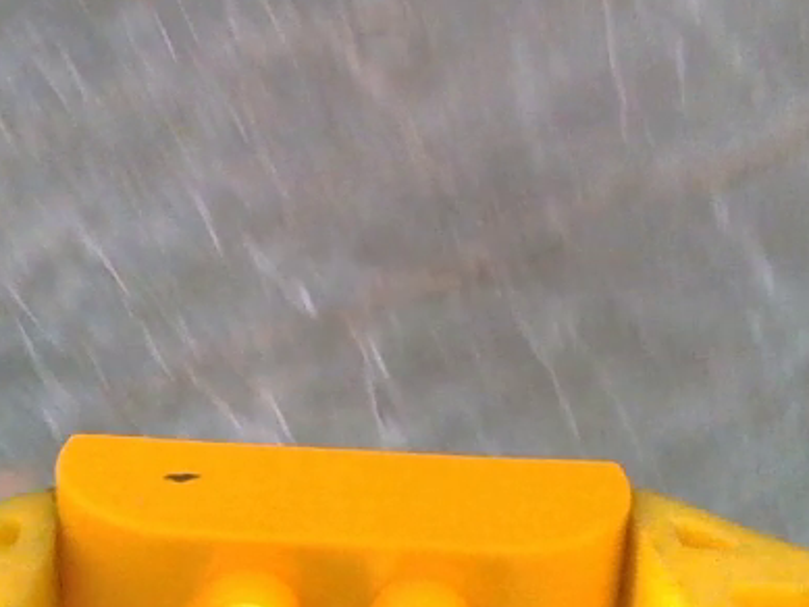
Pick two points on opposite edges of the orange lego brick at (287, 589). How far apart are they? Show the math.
Real span ~ 5.4 cm
Edge pixels: (63, 589), (616, 589)
Span in pixels = 616 - 63 = 553 px
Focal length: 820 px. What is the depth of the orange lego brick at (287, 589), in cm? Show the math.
Depth = focal length * real span / span in pixels = 820 * 5.4 / 553 = 8.0 cm
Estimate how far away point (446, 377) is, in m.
0.16
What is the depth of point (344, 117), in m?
0.17
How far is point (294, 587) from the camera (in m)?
0.08
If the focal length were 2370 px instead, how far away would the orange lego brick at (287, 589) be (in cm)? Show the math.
Depth = focal length * real span / span in pixels = 2370 * 5.4 / 553 = 23.1 cm
